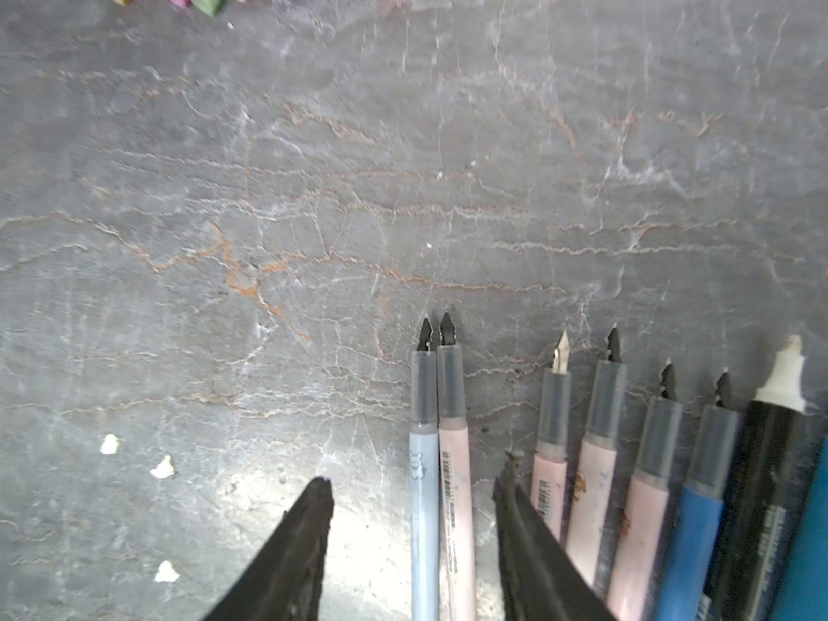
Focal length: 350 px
Distance from the claw tips to the pink pen at (456, 484) is estimated at 57 mm.
The side-to-side move that centers the gripper on the light blue pen at (423, 511) is 7 mm right.
Ignoring sideways offset, the black marker at (759, 484) is ahead of the fingertips along the gripper's pointing direction by 20 mm.
Looking down the gripper's axis, the fingertips are behind the light blue pen at (423, 511) by 27 mm.
In the left-right direction, the black marker at (759, 484) is displaced from the claw by 125 mm right.
In the end effector frame, the vertical misalignment between the approach axis and the light blue pen at (423, 511) is 46 mm down.
